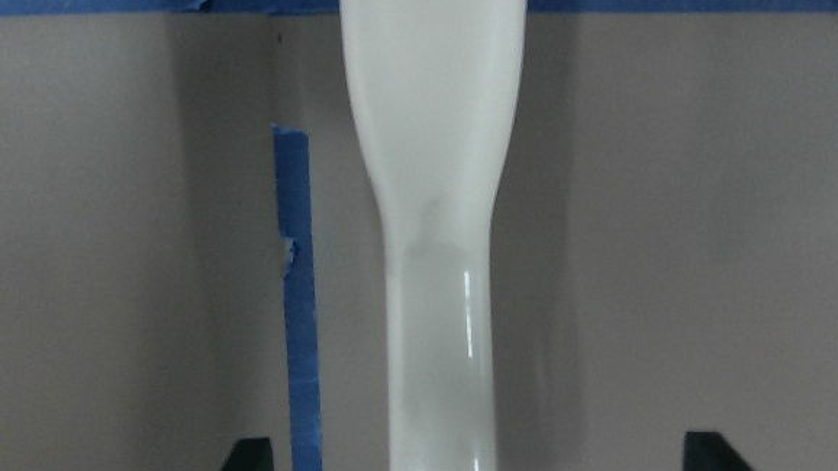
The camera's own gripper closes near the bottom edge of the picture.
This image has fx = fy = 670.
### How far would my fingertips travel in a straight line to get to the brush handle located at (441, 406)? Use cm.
about 1.7 cm

